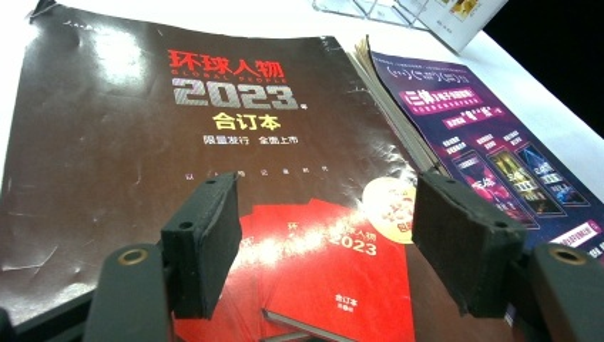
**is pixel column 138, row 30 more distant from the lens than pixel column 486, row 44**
No

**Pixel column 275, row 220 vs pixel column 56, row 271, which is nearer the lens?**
Pixel column 56, row 271

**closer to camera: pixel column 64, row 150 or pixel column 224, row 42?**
Pixel column 64, row 150

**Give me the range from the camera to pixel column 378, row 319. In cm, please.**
13.9 cm

